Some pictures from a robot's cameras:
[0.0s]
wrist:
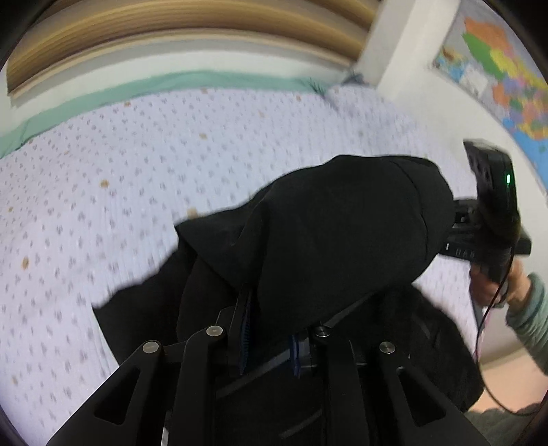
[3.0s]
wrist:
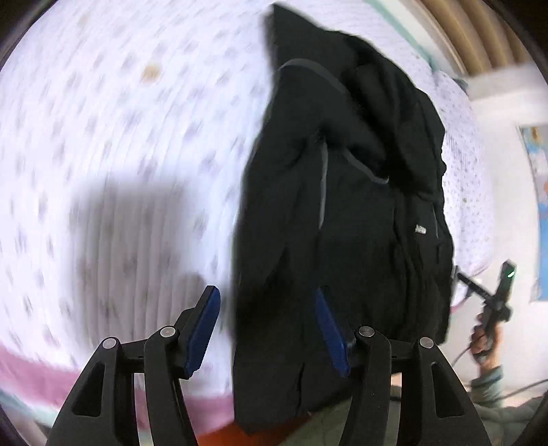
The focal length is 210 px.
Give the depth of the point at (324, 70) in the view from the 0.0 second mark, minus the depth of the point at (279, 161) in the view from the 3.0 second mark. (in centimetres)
51.2 cm

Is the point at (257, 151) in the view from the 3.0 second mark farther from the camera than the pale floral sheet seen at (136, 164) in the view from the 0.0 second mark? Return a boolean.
false

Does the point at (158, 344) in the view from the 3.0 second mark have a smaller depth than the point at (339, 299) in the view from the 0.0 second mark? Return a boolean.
true

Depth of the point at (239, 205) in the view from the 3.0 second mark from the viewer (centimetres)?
17.2 cm

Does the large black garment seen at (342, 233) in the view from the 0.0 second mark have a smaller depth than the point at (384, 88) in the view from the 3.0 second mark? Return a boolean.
true

